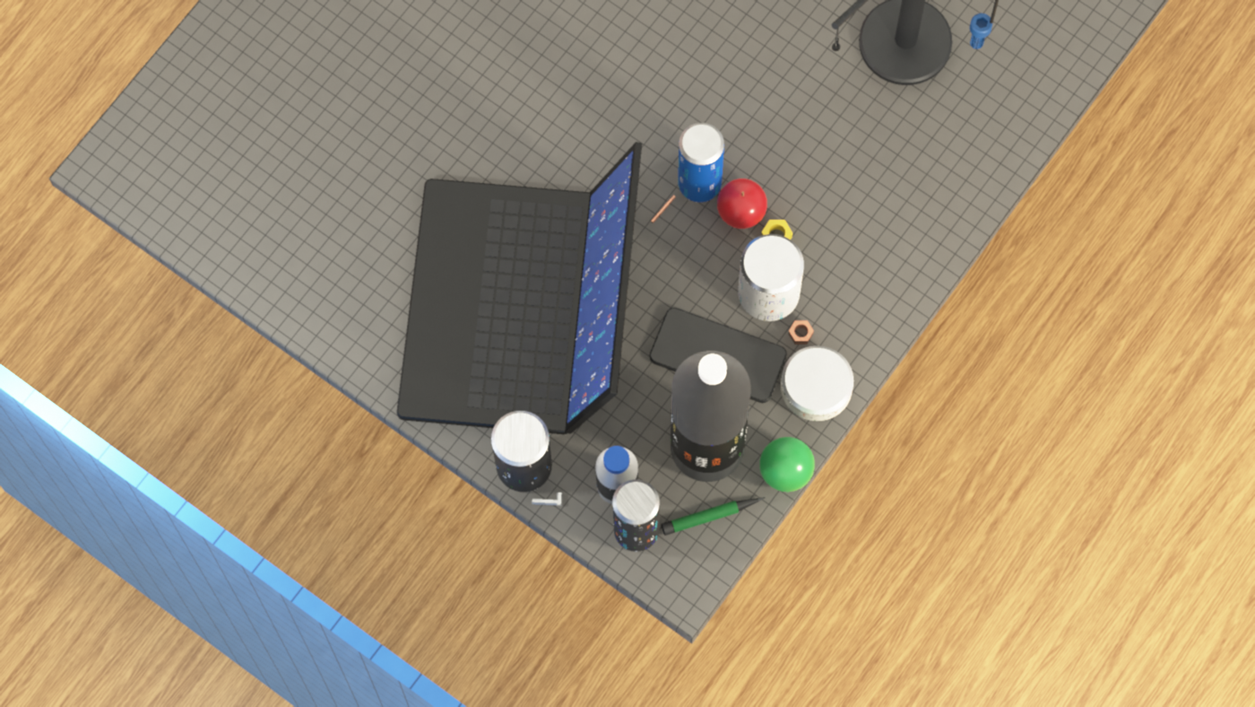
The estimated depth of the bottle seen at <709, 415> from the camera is 3.37 metres.
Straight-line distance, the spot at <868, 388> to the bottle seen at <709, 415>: 0.33 metres.
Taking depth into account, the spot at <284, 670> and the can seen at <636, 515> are 0.65 metres apart.
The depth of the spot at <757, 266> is 3.57 metres.
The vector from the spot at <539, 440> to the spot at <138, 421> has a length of 1.01 metres.
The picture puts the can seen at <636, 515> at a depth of 3.45 metres.
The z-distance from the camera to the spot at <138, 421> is 4.32 metres.
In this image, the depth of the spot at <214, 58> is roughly 3.77 metres.
